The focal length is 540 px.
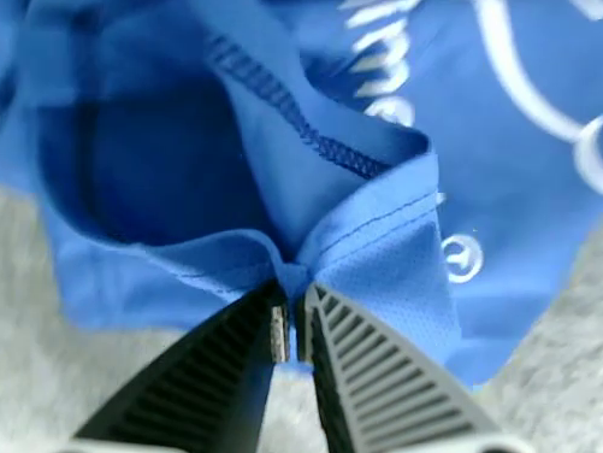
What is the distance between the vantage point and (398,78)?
0.156m

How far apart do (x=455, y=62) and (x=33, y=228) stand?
0.153 metres

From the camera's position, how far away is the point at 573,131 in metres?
0.161

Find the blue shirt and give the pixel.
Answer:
[331, 104]

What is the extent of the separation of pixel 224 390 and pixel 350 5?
0.107 m

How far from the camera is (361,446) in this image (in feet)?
0.260

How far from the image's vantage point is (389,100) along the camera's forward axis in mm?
158

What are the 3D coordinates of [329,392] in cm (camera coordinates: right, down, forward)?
(0.5, 3.0, 9.8)

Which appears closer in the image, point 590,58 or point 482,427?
point 482,427

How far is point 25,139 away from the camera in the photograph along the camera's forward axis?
6.00 inches

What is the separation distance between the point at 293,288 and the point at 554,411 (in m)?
0.160

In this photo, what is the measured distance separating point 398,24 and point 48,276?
0.153m

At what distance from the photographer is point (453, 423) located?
8.2 cm

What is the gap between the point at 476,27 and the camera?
5.93 inches

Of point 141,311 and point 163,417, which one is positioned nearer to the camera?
point 163,417

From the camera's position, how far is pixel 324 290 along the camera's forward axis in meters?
0.123

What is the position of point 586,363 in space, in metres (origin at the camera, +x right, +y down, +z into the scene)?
(0.114, 0.054, 0.215)

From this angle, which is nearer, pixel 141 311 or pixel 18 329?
pixel 141 311
